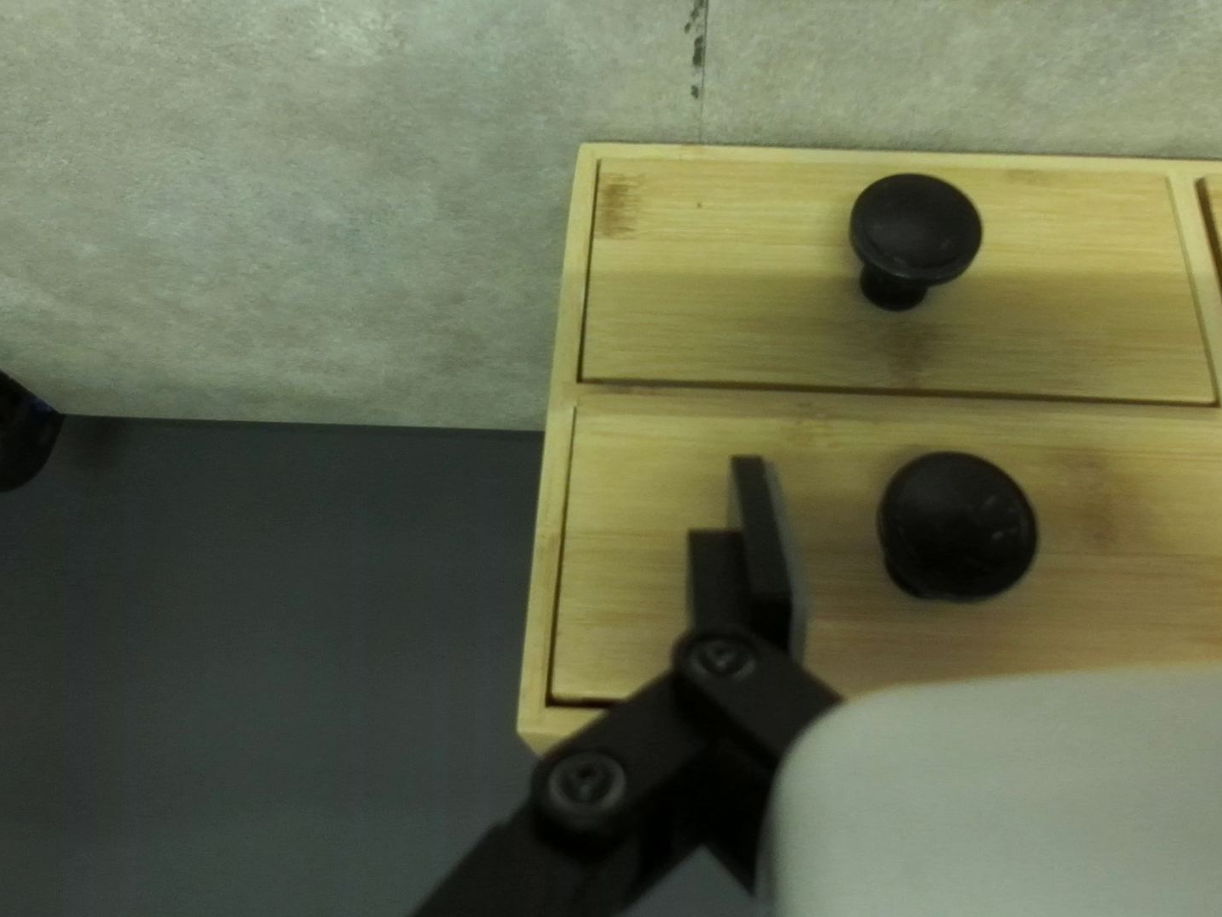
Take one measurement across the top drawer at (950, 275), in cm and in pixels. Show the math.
Actual span: about 15.2 cm
Edge pixels: (590, 262), (1189, 284)
Span in pixels = sqrt((1189 - 590)^2 + (284 - 262)^2) = 599 px
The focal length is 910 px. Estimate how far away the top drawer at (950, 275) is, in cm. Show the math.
Depth = focal length * actual span / span in pixels = 910 * 15.2 / 599 = 23.1 cm
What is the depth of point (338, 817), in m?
0.416
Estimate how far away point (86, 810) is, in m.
0.414
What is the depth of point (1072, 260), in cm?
23.1
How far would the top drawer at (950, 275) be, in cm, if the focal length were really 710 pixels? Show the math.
Depth = focal length * actual span / span in pixels = 710 * 15.2 / 599 = 18.0 cm
